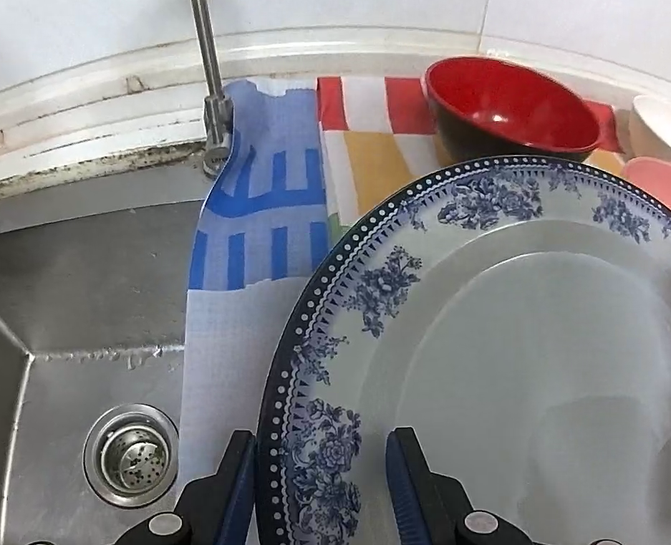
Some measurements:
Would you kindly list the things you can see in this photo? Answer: I can see a floral plate, a red and black bowl, cloths, a metal sink with a drain, part of a tap and a gripper.
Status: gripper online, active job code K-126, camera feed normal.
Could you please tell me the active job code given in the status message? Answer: K-126
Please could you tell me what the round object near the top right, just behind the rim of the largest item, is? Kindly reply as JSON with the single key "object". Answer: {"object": "red and black bowl"}
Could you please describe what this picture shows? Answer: A gripper is at the edge of a large white plate with a blue floral border, which is beside a metal sink, with cloths and a red bowl behind it.
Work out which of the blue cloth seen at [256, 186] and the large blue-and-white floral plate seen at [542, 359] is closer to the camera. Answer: large blue-and-white floral plate
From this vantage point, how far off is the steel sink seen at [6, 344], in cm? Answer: 37.0
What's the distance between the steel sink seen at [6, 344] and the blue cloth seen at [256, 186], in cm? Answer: 33.7
